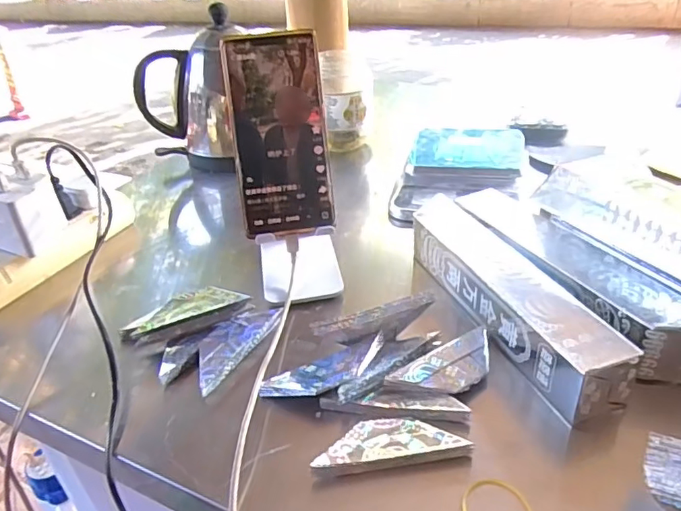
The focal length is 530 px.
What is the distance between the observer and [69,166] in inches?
103.47

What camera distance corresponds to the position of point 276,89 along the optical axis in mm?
409

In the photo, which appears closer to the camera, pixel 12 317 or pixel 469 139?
pixel 12 317

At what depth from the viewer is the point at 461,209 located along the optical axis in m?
0.450

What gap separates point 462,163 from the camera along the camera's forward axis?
55.2 cm

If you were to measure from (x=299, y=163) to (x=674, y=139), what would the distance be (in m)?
0.442

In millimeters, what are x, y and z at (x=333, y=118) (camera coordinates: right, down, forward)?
(-8, -163, 633)

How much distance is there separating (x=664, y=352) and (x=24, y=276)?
48.6 centimetres

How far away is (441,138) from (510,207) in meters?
0.180

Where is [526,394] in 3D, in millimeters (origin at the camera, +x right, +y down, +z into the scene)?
(120, 89, 342)

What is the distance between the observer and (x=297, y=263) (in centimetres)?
43.4

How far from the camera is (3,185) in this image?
1.415 feet

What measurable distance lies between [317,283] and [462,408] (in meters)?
0.160

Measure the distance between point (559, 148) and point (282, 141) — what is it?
369 mm

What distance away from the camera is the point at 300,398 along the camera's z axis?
33.5 cm

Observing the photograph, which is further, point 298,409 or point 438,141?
point 438,141

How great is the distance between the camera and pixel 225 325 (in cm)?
38.9

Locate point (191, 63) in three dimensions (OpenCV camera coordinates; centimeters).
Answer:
(-16.9, -21.8, 60.3)

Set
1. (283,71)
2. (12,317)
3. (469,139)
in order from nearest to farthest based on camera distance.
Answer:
(283,71) → (12,317) → (469,139)

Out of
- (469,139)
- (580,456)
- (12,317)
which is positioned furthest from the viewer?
(469,139)

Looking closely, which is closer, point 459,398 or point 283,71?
point 459,398

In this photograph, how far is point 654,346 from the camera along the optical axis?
0.319 metres

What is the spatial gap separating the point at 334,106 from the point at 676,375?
44.6 centimetres
